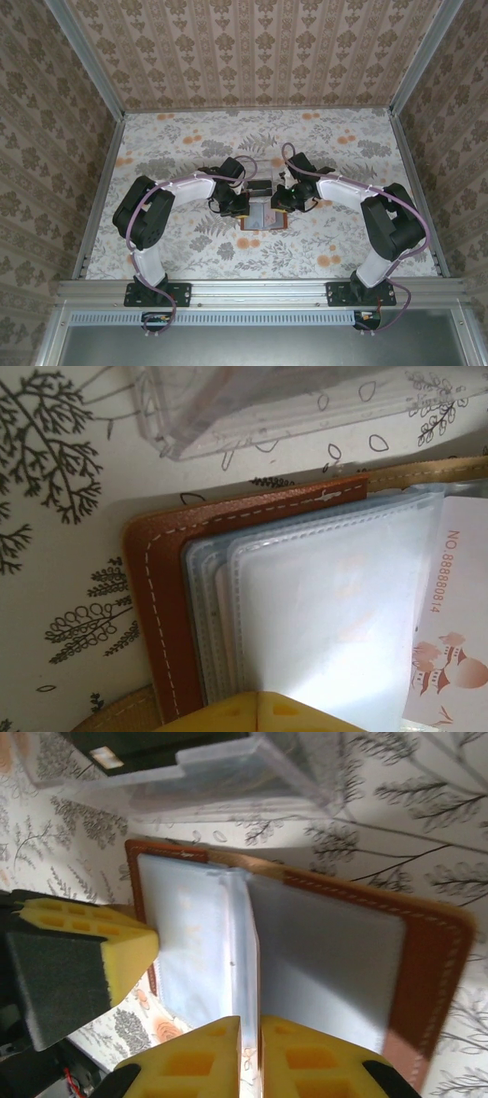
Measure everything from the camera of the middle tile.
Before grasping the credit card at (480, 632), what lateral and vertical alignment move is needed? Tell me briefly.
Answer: 6.2 cm right and 1.4 cm up, then it's aligned.
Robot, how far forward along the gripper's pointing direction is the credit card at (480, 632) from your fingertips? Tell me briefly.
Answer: Roughly 1.4 cm ahead of the tips.
